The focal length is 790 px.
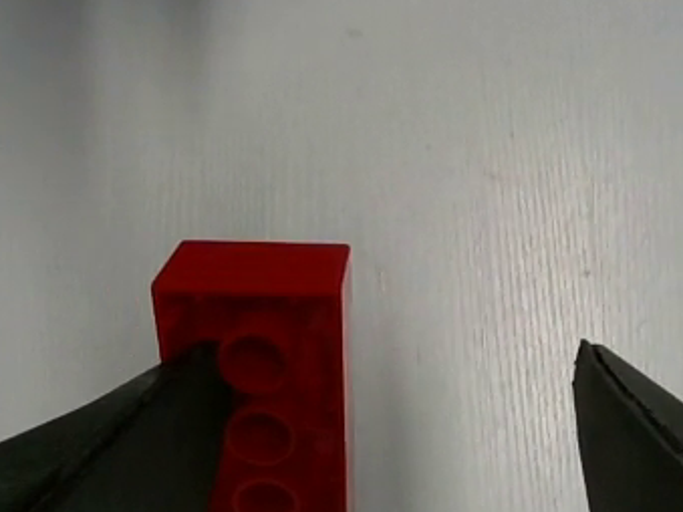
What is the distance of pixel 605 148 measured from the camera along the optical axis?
1.044ft

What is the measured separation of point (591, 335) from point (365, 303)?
0.092 m

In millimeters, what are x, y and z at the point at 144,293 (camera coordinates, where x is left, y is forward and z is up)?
(79, 329, -15)

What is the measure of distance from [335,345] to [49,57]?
0.260m

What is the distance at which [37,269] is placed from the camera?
0.335 m

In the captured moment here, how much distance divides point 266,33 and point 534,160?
0.124m

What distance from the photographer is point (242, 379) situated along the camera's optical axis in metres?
0.138

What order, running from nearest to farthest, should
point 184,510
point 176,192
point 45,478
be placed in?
point 45,478 < point 184,510 < point 176,192

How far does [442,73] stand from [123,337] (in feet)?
0.554

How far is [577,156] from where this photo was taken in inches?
12.56

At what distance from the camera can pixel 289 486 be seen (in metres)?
0.146

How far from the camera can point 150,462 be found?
113 millimetres

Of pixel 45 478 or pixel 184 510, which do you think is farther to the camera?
pixel 184 510

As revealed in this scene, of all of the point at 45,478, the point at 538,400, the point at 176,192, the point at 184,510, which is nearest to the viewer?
the point at 45,478

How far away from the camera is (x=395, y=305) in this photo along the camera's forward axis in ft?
1.045

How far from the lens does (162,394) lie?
0.392 feet

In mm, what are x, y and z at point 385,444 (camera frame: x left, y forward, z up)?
(-18, 312, -75)

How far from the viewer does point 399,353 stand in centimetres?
31.6

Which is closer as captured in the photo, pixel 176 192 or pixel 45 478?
pixel 45 478

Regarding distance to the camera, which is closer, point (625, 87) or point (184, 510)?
point (184, 510)

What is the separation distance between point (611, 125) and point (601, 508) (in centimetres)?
22.9

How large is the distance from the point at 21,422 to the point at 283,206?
13.5cm

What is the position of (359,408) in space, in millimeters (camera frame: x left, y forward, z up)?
(-8, 314, -61)
